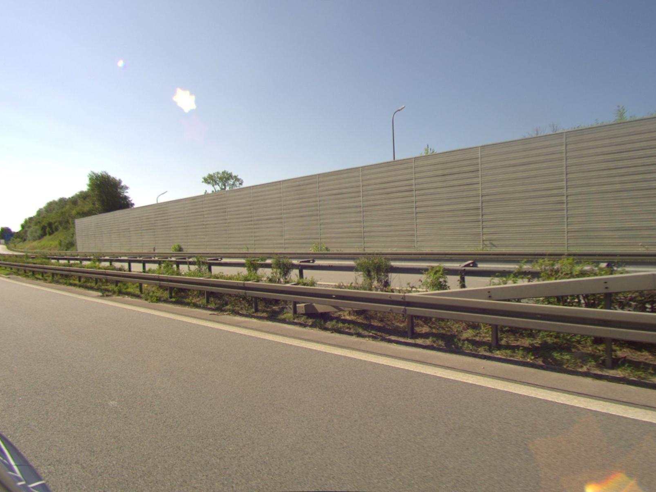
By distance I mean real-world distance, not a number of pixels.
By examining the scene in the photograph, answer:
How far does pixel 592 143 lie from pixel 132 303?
19.8 metres

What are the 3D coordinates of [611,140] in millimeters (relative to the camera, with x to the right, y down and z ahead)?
(12501, -4500, 18029)

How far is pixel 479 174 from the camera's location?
71.8 feet

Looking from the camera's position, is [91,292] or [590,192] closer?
[91,292]

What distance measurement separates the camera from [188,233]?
43.3 meters

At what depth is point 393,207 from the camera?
25603mm

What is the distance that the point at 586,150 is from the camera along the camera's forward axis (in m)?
18.7

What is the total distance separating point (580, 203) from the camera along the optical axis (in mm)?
18887

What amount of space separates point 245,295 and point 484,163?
17.2m

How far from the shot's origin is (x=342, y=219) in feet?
93.4

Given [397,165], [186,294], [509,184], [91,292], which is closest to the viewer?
[186,294]

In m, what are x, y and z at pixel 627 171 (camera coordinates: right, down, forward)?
(12.96, -3.11, 17.68)

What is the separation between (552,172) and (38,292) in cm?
2249

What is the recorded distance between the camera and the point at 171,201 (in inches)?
1794

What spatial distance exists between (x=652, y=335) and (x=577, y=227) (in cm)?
1705

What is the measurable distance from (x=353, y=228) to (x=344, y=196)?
228 cm

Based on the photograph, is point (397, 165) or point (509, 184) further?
point (397, 165)

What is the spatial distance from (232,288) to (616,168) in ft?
58.1

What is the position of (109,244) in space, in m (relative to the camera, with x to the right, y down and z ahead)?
(-32.74, -0.26, 61.17)

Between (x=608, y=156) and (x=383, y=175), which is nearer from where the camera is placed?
(x=608, y=156)

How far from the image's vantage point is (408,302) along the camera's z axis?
6183mm

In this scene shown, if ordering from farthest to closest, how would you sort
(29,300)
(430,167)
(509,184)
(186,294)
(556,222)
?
(430,167), (509,184), (556,222), (29,300), (186,294)

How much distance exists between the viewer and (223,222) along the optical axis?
38.6 m
